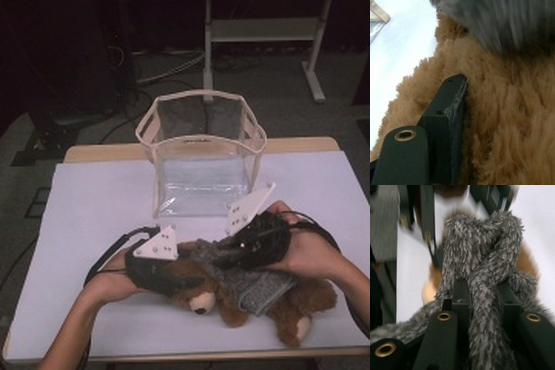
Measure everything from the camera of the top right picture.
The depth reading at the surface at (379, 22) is 30.3 centimetres.
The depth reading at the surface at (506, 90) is 9.2 centimetres.
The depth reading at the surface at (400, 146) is 6.6 centimetres.
